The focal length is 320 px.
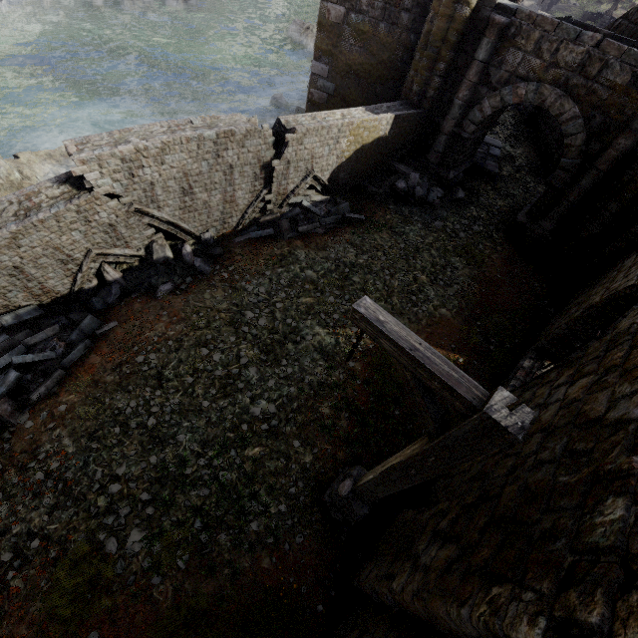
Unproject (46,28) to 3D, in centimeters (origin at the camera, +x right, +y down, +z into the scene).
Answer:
(-1771, -1887, 2072)

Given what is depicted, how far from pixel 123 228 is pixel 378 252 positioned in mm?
6858

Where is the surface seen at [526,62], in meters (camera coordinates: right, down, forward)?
(5.68, -7.01, 8.71)

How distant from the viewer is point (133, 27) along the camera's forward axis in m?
22.8

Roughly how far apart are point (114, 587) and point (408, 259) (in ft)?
32.1

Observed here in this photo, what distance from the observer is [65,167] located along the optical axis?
12992 mm

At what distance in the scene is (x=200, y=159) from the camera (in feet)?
24.9

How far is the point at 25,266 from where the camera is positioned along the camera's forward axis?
22.2 feet

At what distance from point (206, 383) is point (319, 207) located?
635 cm

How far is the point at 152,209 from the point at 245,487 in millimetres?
6546

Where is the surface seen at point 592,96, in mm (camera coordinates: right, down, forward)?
(7057, -5746, 8227)

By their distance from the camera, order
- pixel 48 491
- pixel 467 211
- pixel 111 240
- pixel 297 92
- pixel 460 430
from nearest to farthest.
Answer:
pixel 460 430 < pixel 48 491 < pixel 111 240 < pixel 467 211 < pixel 297 92

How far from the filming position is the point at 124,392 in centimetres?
661

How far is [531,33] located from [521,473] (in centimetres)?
1082

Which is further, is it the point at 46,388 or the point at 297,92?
the point at 297,92

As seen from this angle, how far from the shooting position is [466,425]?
95.3 inches

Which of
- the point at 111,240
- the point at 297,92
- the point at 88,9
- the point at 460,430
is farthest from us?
the point at 88,9

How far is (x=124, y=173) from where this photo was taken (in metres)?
6.80

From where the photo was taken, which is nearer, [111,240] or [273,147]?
[111,240]

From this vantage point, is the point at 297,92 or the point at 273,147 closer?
the point at 273,147

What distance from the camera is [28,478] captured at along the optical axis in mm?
5594

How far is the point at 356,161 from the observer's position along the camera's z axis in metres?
10.5

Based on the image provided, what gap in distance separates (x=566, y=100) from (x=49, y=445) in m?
14.5
